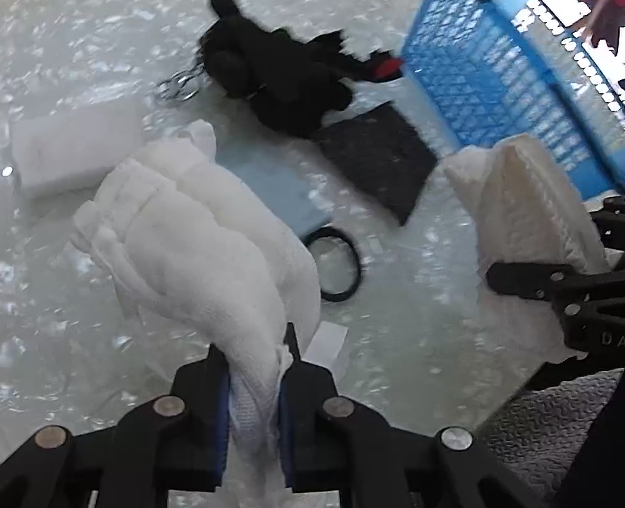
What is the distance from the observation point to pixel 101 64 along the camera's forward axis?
0.241m

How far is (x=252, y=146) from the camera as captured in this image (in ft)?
0.839

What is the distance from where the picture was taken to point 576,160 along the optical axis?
8.56 inches

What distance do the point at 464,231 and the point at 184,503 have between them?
275 millimetres

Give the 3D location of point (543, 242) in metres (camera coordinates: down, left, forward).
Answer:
(-0.004, -0.110, 0.159)

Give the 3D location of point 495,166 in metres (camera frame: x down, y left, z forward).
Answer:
(-0.040, -0.090, 0.169)

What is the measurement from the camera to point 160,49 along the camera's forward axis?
0.264 meters

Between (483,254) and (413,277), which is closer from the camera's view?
(483,254)

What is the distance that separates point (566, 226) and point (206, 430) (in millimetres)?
166

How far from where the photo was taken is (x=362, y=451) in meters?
0.065

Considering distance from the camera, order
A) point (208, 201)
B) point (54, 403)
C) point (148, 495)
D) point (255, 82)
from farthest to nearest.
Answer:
1. point (255, 82)
2. point (54, 403)
3. point (208, 201)
4. point (148, 495)

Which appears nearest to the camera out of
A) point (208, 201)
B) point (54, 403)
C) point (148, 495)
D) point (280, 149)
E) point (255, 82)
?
point (148, 495)

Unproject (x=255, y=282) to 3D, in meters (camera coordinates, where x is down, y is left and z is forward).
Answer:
(0.008, 0.015, 0.100)

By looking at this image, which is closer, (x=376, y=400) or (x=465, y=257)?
(x=376, y=400)

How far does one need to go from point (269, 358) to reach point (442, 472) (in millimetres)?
49

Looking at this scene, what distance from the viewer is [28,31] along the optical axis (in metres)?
0.228

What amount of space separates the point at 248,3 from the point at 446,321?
1.096 ft

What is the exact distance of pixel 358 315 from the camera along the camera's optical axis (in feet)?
0.795

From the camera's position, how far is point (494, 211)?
0.175 meters

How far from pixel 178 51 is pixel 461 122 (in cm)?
25.0

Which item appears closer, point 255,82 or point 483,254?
point 483,254

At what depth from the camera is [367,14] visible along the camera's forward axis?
0.371m

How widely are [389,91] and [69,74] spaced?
10.83 inches
